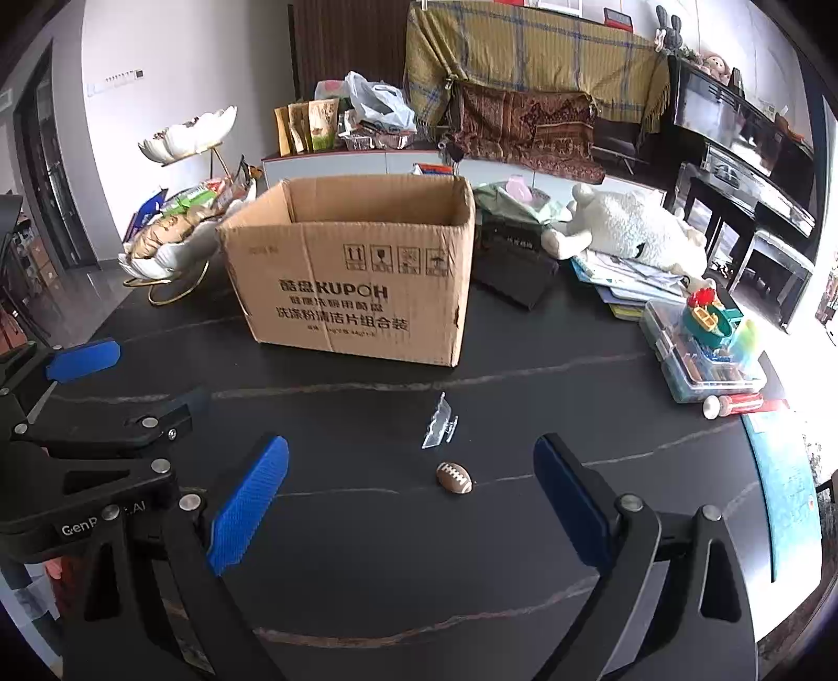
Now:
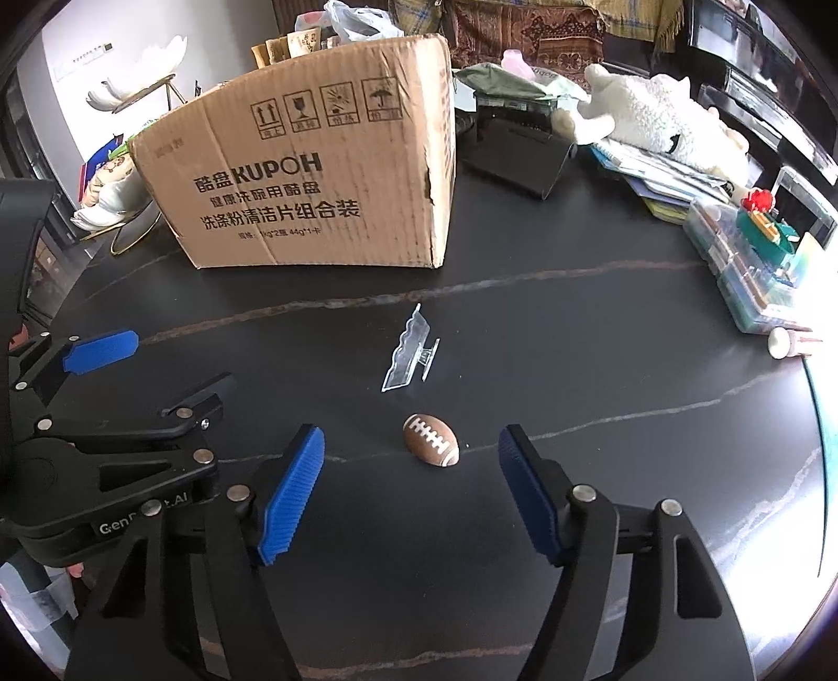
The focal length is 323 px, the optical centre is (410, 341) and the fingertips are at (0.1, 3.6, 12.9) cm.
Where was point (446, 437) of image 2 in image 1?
[464, 475]
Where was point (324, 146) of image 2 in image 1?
[392, 284]
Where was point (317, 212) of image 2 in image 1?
[376, 323]
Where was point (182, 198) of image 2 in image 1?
[263, 289]
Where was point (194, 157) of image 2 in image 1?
[284, 264]
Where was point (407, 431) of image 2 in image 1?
[439, 472]
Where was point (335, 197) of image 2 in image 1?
[392, 316]
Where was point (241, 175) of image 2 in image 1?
[323, 287]
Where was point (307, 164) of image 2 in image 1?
[377, 292]
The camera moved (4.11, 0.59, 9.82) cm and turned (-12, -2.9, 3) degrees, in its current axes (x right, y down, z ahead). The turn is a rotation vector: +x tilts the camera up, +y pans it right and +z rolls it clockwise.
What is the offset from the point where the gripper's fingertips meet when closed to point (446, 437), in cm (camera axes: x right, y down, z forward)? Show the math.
Same point in image 1: (464, 475)
Lens distortion: too large to triangulate
Depth by eye ≈ 14.2 cm
Right of the camera ≈ 1.6 cm
Down from the camera ≈ 4.4 cm
Offset = (right, down, depth) - fingertips = (1.6, 4.4, 14.2) - (0.1, 3.6, 12.9) = (1.5, 0.8, 1.3) cm
Is that point where the fingertips would close? maybe
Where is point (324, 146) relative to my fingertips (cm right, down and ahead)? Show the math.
Same point in image 1: (392, 284)
Lens distortion: too large to triangulate
Depth by eye ≈ 14.6 cm
Right of the camera ≈ -4.6 cm
Down from the camera ≈ -10.5 cm
Offset = (right, down, depth) - fingertips = (-4.6, -10.5, 14.6) - (0.1, 3.6, 12.9) = (-4.7, -14.1, 1.7) cm
Is that point where the fingertips would close? no
